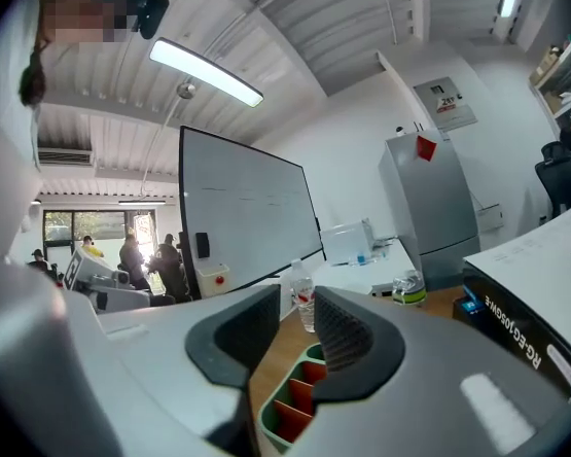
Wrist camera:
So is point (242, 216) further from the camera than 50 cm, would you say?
Yes.
